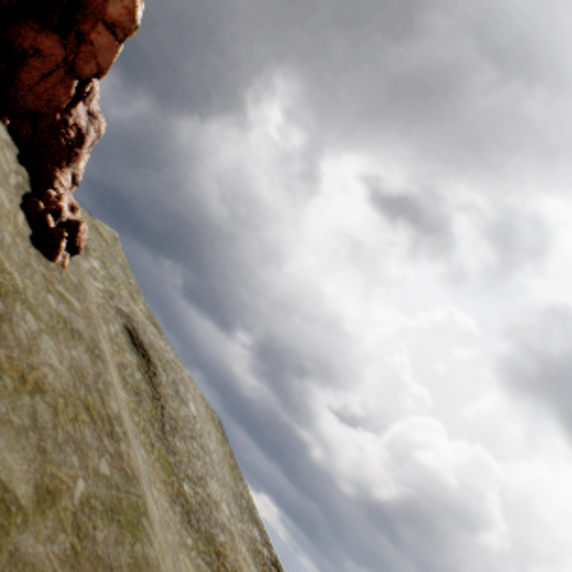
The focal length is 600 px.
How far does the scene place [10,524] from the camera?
556 inches

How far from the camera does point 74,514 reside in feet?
54.9

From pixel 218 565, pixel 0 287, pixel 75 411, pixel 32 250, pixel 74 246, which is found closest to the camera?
pixel 0 287

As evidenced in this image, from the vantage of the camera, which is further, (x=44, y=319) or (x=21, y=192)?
(x=21, y=192)

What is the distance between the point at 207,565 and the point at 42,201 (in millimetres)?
22126

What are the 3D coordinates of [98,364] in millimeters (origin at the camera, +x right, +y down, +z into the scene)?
(-7081, 2733, 22582)

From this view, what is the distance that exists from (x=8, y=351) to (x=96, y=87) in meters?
15.8

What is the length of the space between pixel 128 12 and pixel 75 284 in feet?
37.9

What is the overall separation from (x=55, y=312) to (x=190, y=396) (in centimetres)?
3015

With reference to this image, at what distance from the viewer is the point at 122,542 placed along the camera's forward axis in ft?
60.2

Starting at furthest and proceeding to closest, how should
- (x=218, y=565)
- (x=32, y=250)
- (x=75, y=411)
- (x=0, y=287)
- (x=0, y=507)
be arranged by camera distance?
(x=218, y=565)
(x=32, y=250)
(x=75, y=411)
(x=0, y=287)
(x=0, y=507)

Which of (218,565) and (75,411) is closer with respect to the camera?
(75,411)

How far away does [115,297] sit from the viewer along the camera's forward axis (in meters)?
51.2

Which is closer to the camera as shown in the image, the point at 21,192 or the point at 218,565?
the point at 21,192

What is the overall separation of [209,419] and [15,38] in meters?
46.7

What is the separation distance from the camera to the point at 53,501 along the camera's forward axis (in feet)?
52.9

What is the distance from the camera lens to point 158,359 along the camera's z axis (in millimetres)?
48697

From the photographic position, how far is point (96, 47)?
2357 cm

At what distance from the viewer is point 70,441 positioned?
1813cm

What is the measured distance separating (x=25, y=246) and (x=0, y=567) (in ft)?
36.4

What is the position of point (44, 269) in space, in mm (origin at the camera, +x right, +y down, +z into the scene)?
(-8981, -749, 21679)

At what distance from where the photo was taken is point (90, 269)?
160 ft

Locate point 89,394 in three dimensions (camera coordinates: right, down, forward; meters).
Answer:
(-6.75, 3.48, 20.66)
